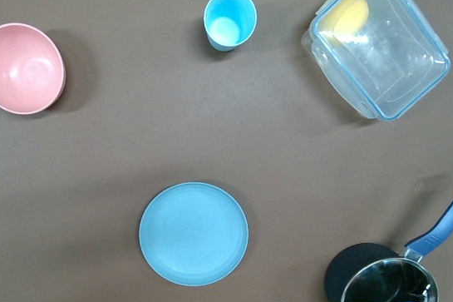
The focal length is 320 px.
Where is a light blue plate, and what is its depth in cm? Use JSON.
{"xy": [193, 230], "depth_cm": 61.0}
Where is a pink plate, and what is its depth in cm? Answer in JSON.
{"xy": [20, 63], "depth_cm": 54.0}
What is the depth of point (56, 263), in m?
0.62
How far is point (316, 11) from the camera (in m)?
0.54
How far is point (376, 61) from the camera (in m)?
0.52
